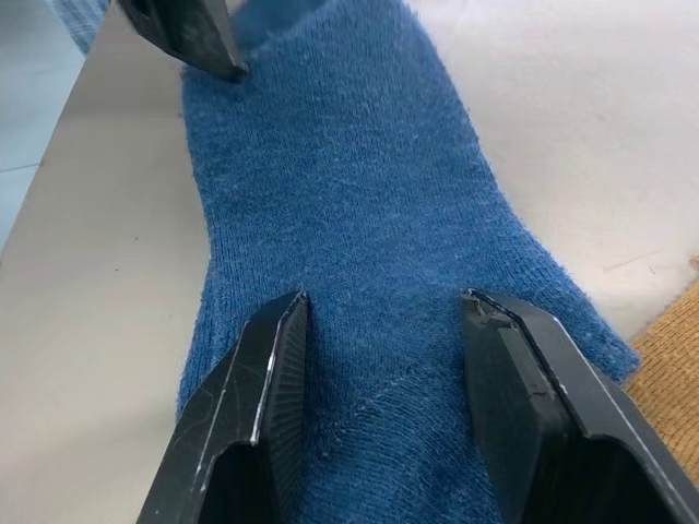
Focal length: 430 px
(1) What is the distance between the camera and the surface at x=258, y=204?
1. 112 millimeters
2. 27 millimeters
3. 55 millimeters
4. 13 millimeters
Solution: 1.
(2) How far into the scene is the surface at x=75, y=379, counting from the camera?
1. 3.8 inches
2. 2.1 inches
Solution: 1.
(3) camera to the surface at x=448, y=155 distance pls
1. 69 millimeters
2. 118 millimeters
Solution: 2.
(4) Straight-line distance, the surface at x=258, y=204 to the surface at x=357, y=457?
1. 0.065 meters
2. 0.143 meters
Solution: 1.
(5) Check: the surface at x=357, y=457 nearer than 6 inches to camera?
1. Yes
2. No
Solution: 1.
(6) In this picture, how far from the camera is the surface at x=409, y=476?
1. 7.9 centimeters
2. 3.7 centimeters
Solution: 1.
